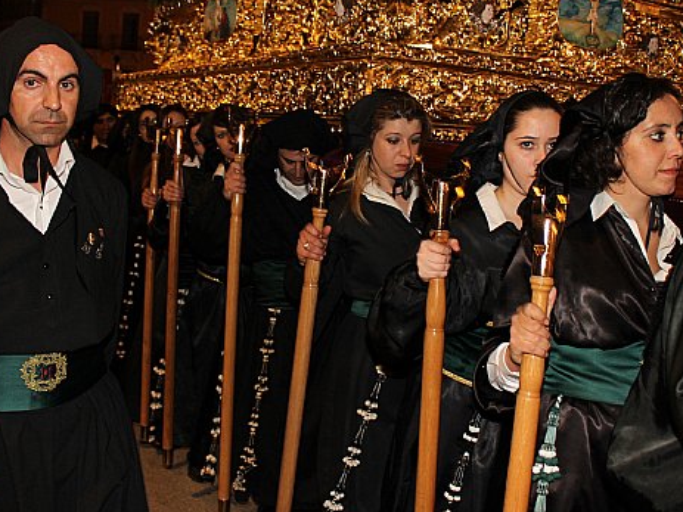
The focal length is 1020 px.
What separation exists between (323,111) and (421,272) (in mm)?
2454

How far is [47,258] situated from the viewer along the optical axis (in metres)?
3.15

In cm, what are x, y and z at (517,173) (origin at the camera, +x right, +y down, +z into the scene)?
(64, -30, 370)

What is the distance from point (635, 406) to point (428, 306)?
98 centimetres

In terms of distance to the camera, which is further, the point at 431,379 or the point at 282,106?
the point at 282,106

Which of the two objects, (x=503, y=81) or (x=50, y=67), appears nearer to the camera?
(x=50, y=67)

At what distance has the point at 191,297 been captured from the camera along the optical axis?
659 cm

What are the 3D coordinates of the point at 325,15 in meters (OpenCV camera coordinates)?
(-0.09, -1.36, 5.74)

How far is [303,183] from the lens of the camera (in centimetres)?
575

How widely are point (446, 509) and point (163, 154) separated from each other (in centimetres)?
428

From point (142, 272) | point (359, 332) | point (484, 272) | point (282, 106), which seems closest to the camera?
point (484, 272)

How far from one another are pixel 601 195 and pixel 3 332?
1874mm

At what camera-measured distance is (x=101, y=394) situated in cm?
336

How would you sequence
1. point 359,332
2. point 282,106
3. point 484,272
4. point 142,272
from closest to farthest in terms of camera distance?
point 484,272 → point 359,332 → point 282,106 → point 142,272

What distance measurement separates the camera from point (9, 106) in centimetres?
313

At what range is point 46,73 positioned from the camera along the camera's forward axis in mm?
3134

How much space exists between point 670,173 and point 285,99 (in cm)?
326

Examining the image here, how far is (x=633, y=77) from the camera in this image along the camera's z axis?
126 inches

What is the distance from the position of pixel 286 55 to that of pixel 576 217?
3237 mm

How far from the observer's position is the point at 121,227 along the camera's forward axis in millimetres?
3537

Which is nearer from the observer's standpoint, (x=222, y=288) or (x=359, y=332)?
(x=359, y=332)

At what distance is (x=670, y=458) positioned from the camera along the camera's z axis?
7.67 ft

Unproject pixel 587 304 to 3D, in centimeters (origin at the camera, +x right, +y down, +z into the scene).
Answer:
(73, 14, 299)
